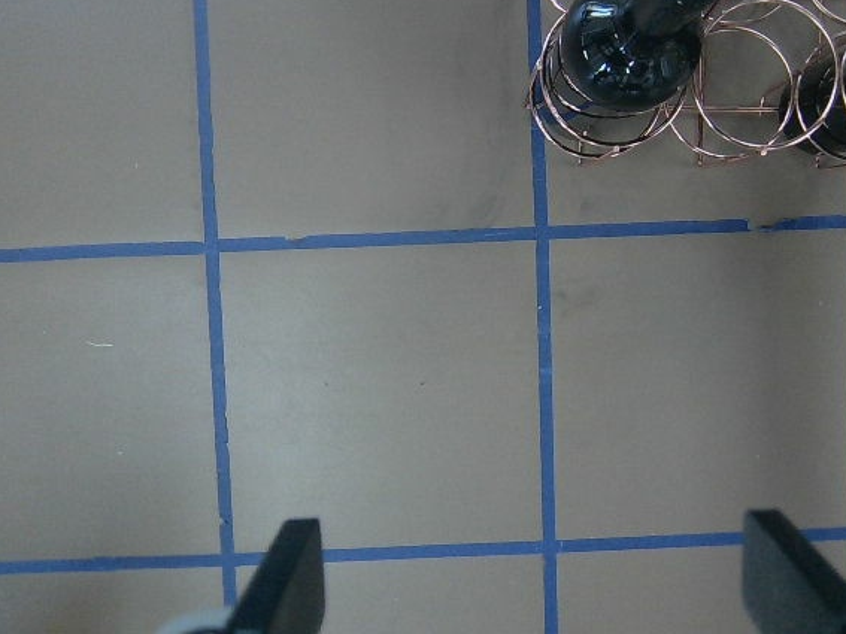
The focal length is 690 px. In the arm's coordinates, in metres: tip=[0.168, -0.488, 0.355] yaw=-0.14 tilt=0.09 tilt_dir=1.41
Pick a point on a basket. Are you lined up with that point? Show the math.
Basket: pixel (743, 127)
Where the gripper would land: (493, 352)
Error right in the image ≈ 0.186 m
Error up in the image ≈ 0.165 m
Image right, in the arm's axes = (cos(yaw), sin(yaw)) = (cos(-0.14), sin(-0.14)) = (0.990, -0.140)
Image up, in the arm's axes = (-sin(yaw), cos(yaw)) = (0.140, 0.990)
Move = error right × image right + error up × image up = 0.186 × (0.990, -0.140) + 0.165 × (0.140, 0.990) = (0.207, 0.137) m
New position = tip + move = (0.168, -0.488) + (0.207, 0.137) = (0.375, -0.351) m
Length of the move = √(0.207² + 0.137²) = 0.248 m
Lined up (within 0.02 m)? 0.248 ≥ 0.02, so no
